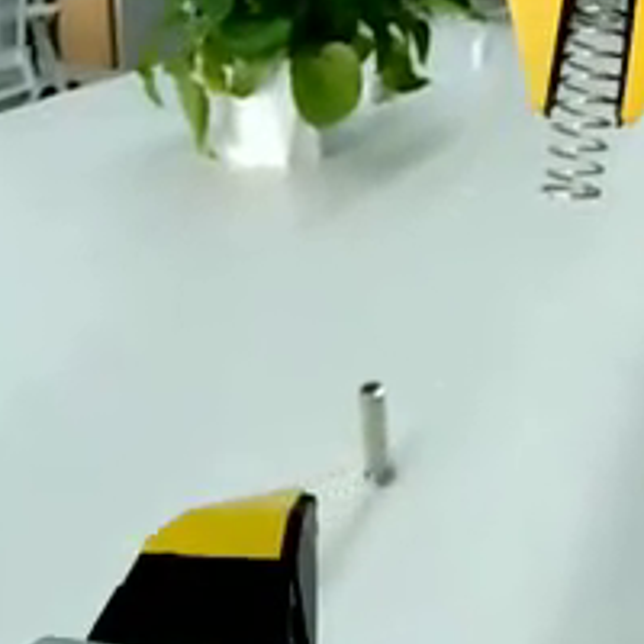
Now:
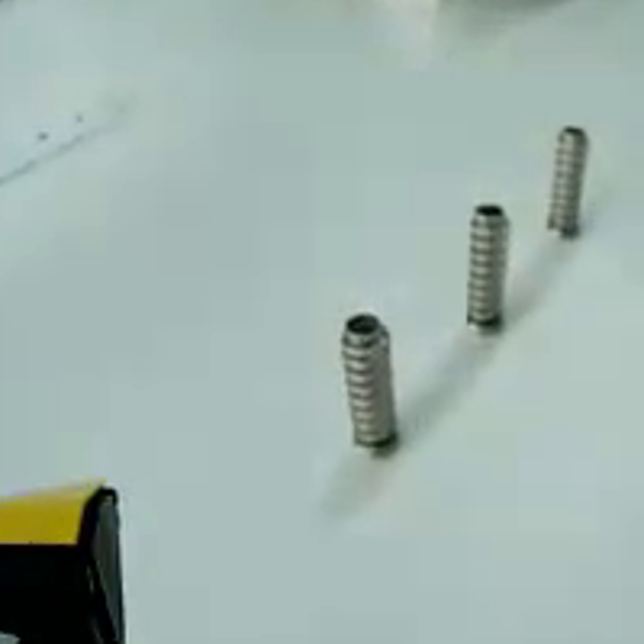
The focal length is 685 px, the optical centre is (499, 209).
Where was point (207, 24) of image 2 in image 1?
[56, 208]
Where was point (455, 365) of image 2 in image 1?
hidden
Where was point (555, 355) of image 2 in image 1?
[357, 629]
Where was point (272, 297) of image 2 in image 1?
[90, 562]
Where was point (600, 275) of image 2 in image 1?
[411, 529]
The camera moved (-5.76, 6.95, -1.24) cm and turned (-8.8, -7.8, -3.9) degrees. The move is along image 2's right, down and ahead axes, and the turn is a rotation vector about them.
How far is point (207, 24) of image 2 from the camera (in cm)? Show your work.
In image 1: (56, 208)
Lens distortion: too large to triangulate
Depth by eye: about 64.5 cm
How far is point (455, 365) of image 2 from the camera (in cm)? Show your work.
In image 1: hidden, so can't triangulate
Depth by eye: about 27.4 cm
